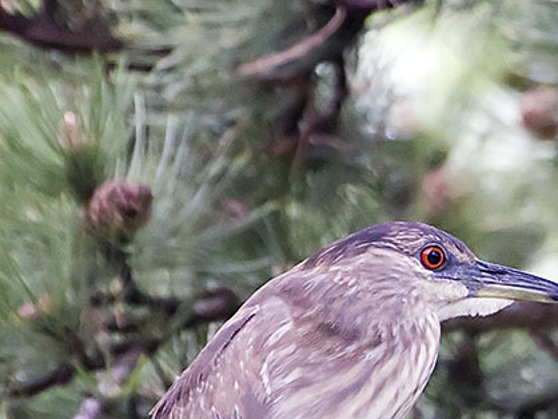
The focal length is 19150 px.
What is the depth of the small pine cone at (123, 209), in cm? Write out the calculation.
Edge pixels: (86, 209), (151, 209)
Physical span ≈ 3.5 cm
Apparent span = 151 - 86 = 65 px
Depth = focal length × physical span / apparent span = 19150 × 3.5 / 65 = 1031.2 cm
